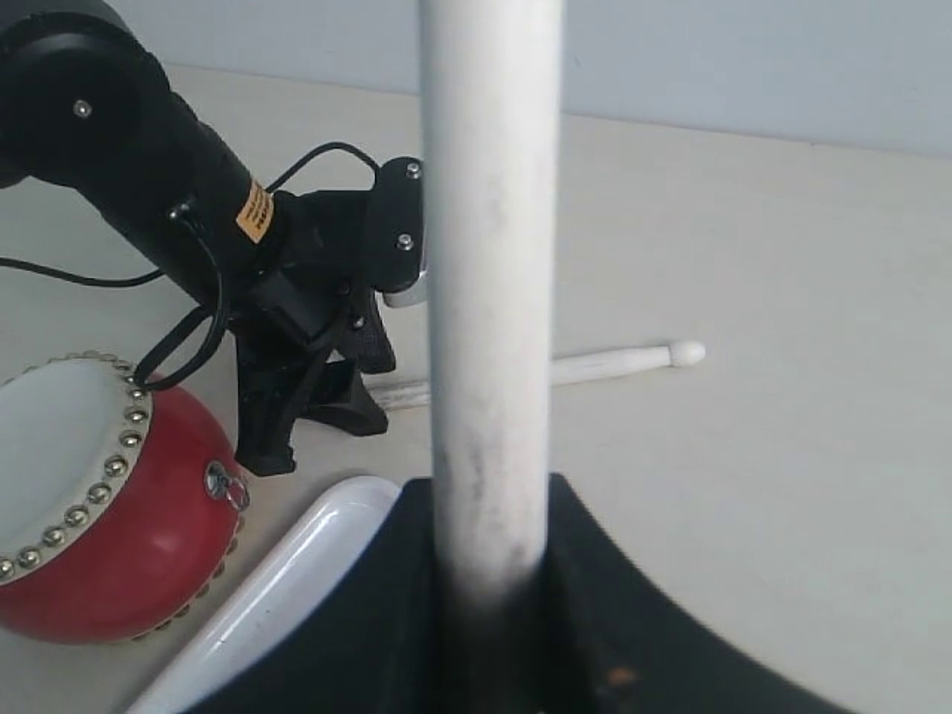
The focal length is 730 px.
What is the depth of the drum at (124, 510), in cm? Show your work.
Actual size: about 13.4 cm
Endpoints: (124, 362), (124, 638)
Size in the image = 638 - 362 = 276 px
Depth = focal length * actual size / size in the image = 730 * 13.4 / 276 = 35.4 cm
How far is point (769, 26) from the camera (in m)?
0.42
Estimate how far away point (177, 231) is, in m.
0.29
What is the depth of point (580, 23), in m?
0.49
